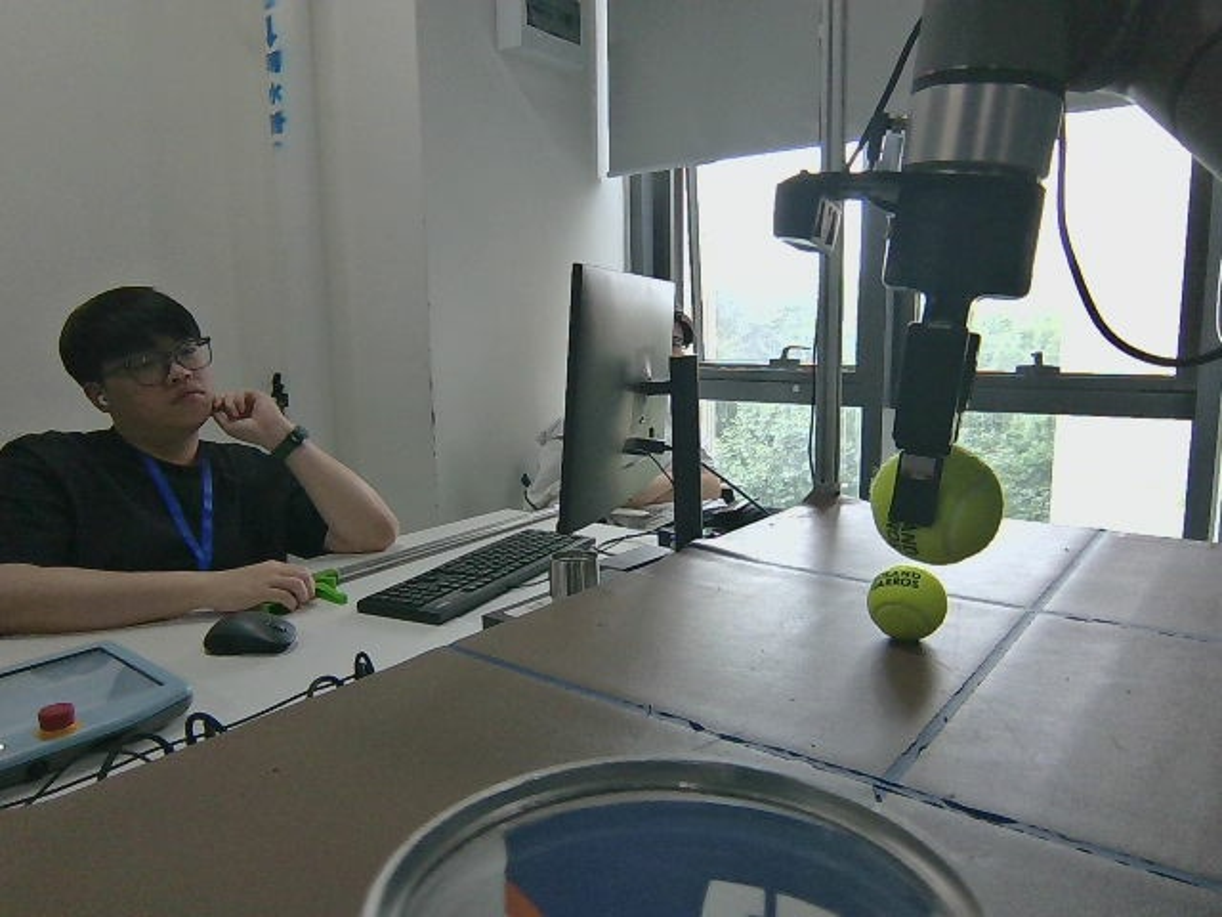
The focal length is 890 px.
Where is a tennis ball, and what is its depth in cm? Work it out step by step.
Location: (905, 600)
Edge pixels: (867, 603), (946, 603)
Apparent span = 946 − 867 = 79 px
Physical span ≈ 6.4 cm
Depth = focal length × physical span ÷ apparent span = 890 × 6.4 ÷ 79 = 72.1 cm
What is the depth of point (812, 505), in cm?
136.3
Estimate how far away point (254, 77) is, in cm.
241.7
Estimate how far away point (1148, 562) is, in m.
1.018
